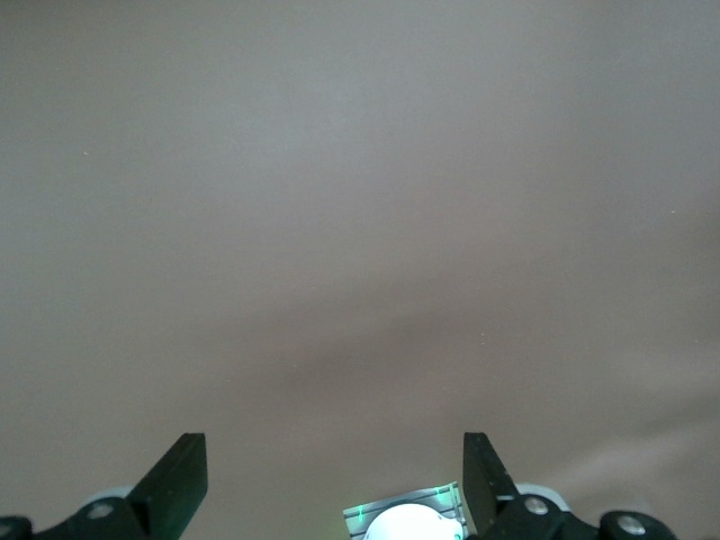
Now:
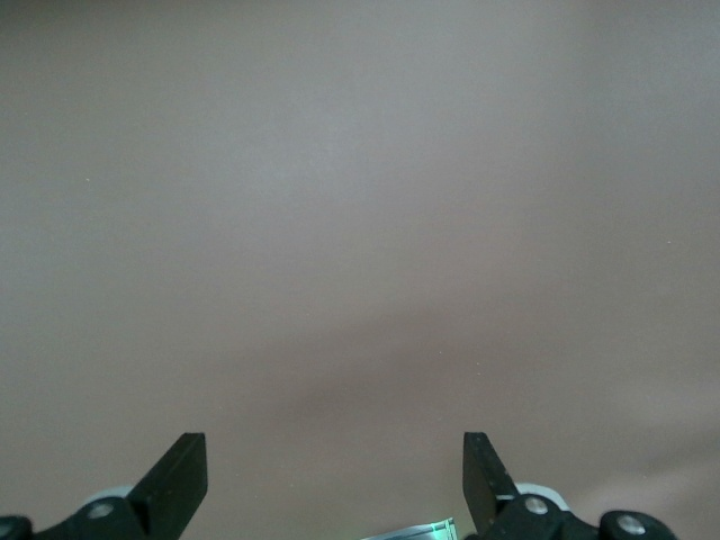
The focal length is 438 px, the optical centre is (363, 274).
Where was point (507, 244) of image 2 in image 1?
[512, 214]
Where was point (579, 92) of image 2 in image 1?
[588, 56]
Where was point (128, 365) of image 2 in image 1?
[135, 340]
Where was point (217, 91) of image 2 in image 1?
[215, 58]
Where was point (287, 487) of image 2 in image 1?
[295, 456]
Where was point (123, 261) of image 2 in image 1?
[124, 236]
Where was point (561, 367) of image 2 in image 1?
[564, 335]
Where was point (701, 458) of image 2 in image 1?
[696, 420]
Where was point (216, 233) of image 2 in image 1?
[218, 206]
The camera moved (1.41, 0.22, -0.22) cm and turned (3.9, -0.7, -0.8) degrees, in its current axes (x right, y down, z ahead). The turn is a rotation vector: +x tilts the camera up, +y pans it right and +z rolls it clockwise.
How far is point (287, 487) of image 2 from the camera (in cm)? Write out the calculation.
Match in image 1: (295, 456)
Lens distortion: small
Corrected for the turn = (295, 456) rotated by (-3.9, 0.7, 0.8) degrees = (296, 491)
Shift in x = 296 − 287 = 9 px, too small to triangulate
Estimated depth ≈ 67.0 cm
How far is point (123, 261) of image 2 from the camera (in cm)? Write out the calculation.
Match in image 1: (124, 236)
Lens distortion: small
Corrected for the turn = (124, 236) rotated by (-3.9, 0.7, 0.8) degrees = (132, 263)
Shift in x = 132 − 123 = 9 px, too small to triangulate
Estimated depth ≈ 61.1 cm
